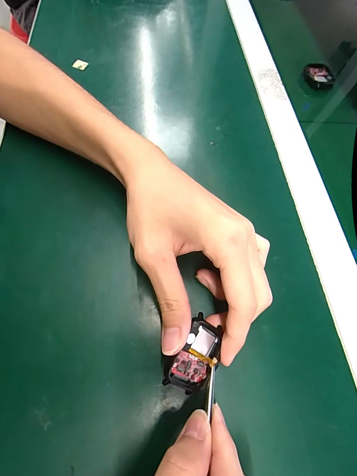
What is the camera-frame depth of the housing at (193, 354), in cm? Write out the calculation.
Opposite edges: (201, 312), (165, 385)
Real span across the view ≈ 5.5 cm
Apparent span = sqrt((201 - 165)^2 + (385 - 312)^2) = 81 px
Focal length ≈ 230 px
Depth = focal length * real span / apparent span = 230 * 5.5 / 81 = 15.6 cm
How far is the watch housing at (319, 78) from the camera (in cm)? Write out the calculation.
Opposite edges: (303, 76), (334, 76)
Real span across the view ≈ 4.5 cm
Apparent span = 334 - 303 = 31 px
Depth = focal length * real span / apparent span = 230 * 4.5 / 31 = 33.4 cm
